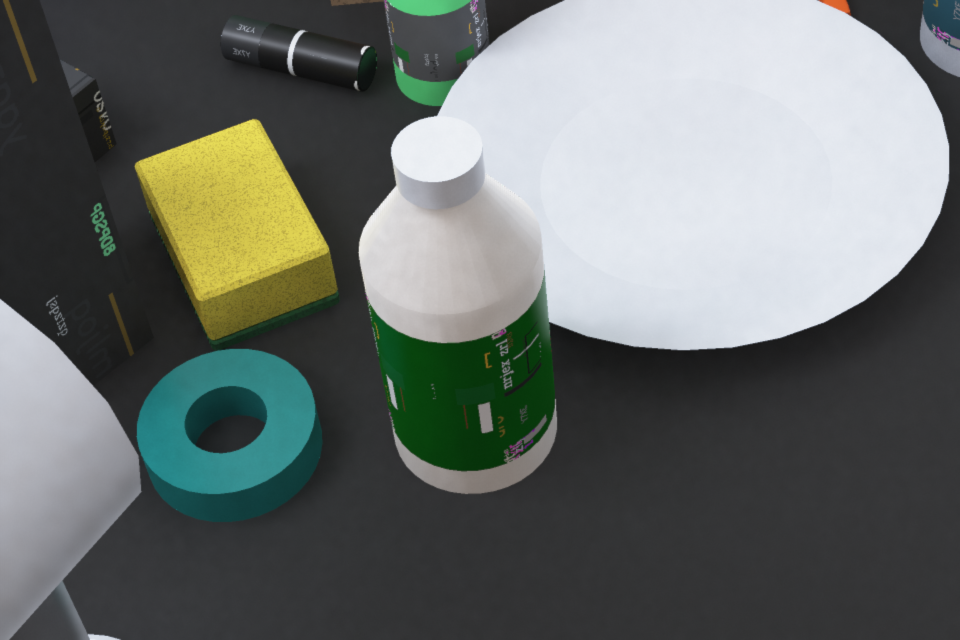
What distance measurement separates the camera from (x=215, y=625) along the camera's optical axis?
0.695 meters

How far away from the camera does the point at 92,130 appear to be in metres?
0.841

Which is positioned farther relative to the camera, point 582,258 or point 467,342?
point 582,258

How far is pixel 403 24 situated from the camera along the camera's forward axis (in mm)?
826

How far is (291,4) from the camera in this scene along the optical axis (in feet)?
2.986

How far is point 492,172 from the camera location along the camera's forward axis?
31.99 inches

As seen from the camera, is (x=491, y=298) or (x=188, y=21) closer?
(x=491, y=298)

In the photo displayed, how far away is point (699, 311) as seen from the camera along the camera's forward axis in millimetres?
757

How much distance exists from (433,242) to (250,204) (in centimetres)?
16.9

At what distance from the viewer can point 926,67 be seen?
2.784 ft

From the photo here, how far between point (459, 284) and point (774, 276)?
0.184 metres

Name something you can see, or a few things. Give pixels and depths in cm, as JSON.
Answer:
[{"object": "battery", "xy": [299, 53], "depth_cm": 86.1}, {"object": "bottle", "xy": [459, 314], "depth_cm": 64.1}]

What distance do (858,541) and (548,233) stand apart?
0.189m

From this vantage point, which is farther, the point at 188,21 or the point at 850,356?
the point at 188,21

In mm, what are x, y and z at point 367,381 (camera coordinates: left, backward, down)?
(45, -761, 25)

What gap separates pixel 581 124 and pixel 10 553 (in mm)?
423

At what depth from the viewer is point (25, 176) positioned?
2.235 ft

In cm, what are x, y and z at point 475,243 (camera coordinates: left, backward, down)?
(0.2, -63.5, -2.5)
